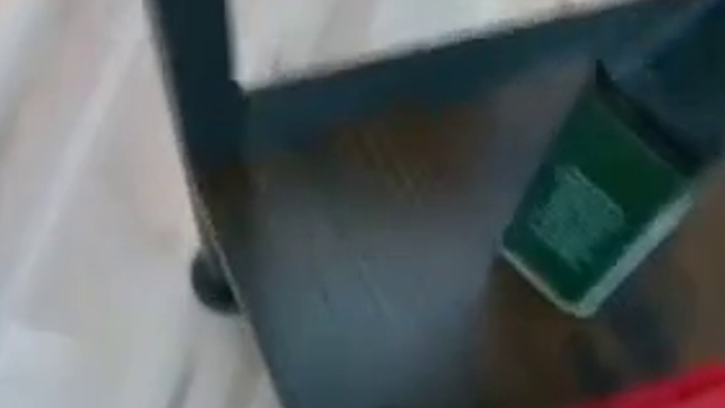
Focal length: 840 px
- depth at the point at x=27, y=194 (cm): 34.4
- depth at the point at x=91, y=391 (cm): 31.1
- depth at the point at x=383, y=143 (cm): 23.8
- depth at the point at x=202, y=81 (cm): 20.4
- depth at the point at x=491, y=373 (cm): 21.0
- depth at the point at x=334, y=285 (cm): 21.8
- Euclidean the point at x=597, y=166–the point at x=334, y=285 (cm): 7.9
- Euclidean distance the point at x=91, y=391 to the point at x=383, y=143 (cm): 14.9
